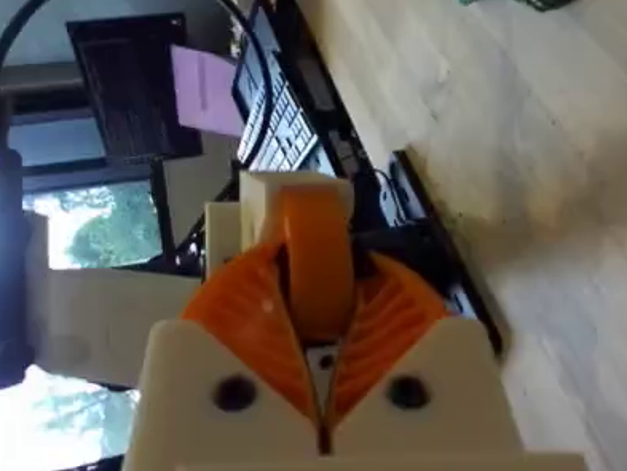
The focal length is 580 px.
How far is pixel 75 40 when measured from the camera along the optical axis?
1.926 metres

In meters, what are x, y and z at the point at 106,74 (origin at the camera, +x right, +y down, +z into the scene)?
(-0.715, -0.556, 2.013)

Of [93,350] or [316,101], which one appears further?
[316,101]

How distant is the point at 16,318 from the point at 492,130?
0.971 ft

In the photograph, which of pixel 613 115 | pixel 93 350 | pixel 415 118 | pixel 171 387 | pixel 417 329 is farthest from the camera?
pixel 415 118

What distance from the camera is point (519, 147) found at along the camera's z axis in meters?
0.344

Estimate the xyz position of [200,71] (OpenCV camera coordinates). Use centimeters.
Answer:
(-39.5, -57.3, 203.8)

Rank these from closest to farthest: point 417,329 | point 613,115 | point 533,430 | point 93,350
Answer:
point 417,329
point 613,115
point 93,350
point 533,430

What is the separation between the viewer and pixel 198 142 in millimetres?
2310

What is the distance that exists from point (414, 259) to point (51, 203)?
3502 mm

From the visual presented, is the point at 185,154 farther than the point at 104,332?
Yes

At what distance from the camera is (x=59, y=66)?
3522 millimetres

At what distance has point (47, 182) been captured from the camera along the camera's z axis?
3508 millimetres

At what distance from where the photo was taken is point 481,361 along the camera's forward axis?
145 mm

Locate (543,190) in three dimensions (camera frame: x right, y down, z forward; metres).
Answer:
(0.128, -0.025, 0.327)

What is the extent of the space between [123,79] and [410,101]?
178.6cm

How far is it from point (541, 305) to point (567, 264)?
0.037 metres

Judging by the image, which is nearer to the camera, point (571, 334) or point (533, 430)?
point (571, 334)

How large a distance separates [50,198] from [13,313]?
353.5 centimetres

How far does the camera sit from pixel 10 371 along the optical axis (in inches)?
11.66

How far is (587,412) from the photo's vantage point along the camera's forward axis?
31.3 cm

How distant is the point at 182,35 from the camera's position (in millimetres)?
2010
